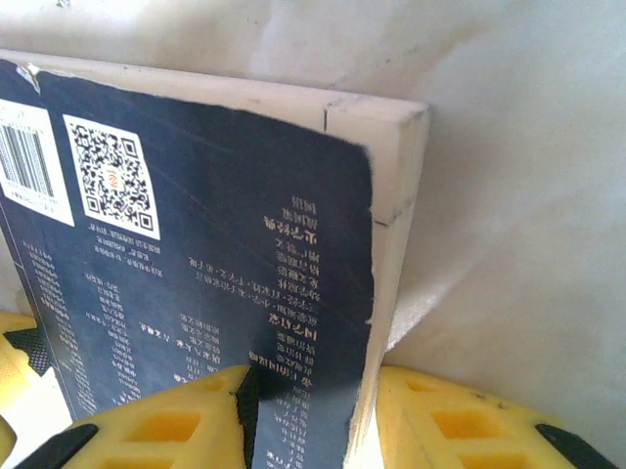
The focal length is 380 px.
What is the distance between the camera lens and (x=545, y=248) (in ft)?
0.205

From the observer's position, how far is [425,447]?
58 mm

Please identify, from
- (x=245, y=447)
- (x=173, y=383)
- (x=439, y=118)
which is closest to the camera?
(x=439, y=118)

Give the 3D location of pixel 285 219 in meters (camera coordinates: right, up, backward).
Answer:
(-0.006, 0.003, -0.071)

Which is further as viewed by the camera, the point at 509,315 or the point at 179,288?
the point at 179,288

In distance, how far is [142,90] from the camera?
7.6 centimetres

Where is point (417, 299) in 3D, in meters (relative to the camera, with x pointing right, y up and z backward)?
(0.020, -0.013, -0.076)

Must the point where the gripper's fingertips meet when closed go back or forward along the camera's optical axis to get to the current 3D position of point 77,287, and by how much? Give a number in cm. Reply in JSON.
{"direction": "forward", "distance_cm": 2.6}

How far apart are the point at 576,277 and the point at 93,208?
0.356 ft

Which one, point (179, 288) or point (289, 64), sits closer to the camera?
point (289, 64)

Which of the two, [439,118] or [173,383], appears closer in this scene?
[439,118]

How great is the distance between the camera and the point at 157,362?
0.114 m

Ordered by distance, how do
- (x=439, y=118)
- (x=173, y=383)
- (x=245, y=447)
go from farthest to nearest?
1. (x=173, y=383)
2. (x=245, y=447)
3. (x=439, y=118)

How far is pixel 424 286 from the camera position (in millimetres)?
75

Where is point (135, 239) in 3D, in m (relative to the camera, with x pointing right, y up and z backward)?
(-0.045, -0.001, -0.096)

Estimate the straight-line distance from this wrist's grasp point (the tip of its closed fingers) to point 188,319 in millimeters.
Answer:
37

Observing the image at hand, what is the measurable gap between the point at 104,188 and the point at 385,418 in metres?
0.085

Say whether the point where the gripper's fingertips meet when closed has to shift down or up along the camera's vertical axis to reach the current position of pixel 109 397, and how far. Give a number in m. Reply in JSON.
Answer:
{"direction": "down", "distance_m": 0.025}

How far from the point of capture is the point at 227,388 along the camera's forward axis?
77 millimetres

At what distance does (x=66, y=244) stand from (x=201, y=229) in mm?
58

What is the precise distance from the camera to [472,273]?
0.069 metres

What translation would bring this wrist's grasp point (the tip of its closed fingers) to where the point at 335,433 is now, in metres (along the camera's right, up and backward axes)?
(0.004, -0.011, 0.005)

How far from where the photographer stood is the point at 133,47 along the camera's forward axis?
8.1 cm

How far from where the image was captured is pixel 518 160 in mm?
59

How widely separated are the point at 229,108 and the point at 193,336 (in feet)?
0.201
